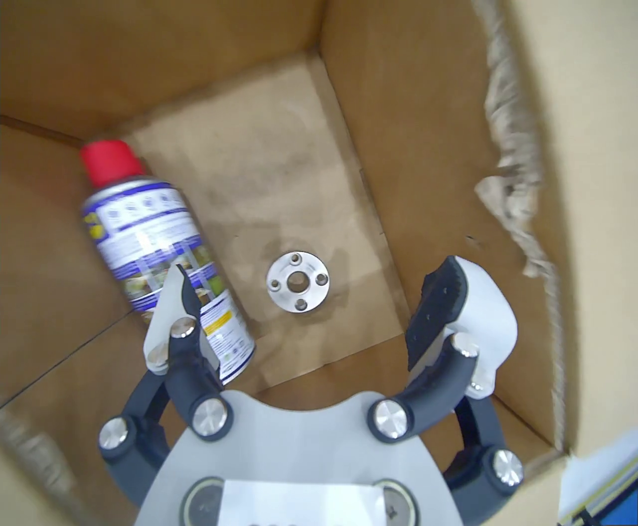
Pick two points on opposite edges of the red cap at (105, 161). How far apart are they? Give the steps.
True size ≈ 3.3 cm
Endpoints: (85, 168), (134, 153)
Size in pixels = √((134 - 85)² + (168 - 153)²) = 51 px
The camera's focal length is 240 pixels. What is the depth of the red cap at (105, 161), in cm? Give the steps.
Depth = focal length × true size / size in pixels = 240 × 3.3 / 51 = 15.5 cm
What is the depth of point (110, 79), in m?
0.14
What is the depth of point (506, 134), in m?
0.08
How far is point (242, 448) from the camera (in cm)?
5.2
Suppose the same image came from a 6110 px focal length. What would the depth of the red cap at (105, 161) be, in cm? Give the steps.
Depth = focal length × true size / size in pixels = 6110 × 3.3 / 51 = 395.4 cm
